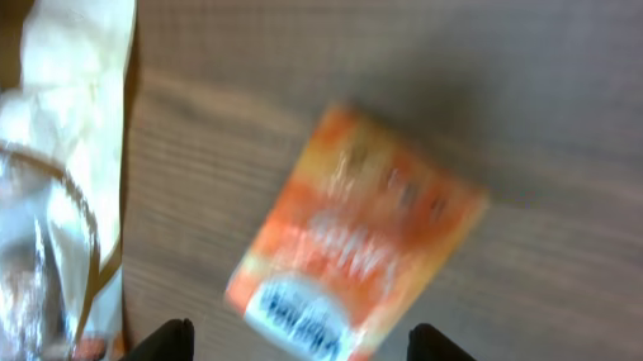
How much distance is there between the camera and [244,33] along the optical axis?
0.487 feet

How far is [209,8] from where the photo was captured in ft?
0.494

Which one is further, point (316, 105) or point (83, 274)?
point (83, 274)

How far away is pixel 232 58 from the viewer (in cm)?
15.1

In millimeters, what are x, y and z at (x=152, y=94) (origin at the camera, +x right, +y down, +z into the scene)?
(-67, -34, 161)

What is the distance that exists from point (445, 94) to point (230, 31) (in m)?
0.079

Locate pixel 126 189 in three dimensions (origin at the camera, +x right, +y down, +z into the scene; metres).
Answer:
(-0.083, 0.004, 0.171)

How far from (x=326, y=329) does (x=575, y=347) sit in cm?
8.0

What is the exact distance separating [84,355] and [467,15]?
19.1cm

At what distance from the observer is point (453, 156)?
5.33 inches

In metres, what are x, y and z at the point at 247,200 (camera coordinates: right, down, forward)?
(-0.028, 0.008, 0.157)

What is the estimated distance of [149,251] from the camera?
0.172 meters

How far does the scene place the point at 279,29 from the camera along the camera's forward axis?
5.71 inches

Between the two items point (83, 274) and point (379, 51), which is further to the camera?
point (83, 274)

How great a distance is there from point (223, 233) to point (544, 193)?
114mm

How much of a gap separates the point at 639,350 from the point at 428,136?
9.2cm

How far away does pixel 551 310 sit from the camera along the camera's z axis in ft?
0.439

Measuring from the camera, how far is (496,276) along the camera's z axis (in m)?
0.137

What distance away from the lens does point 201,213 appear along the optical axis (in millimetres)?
163

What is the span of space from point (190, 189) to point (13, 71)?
8.0 centimetres
